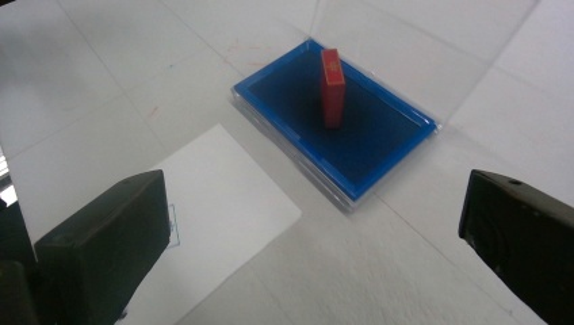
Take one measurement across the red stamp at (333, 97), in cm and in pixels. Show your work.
Actual span ~ 5.1 cm
Edge pixels: (333, 49), (333, 127)
Span in the image = 127 - 49 = 78 px
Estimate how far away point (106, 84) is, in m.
0.275
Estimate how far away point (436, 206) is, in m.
0.189
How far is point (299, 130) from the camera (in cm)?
20.9
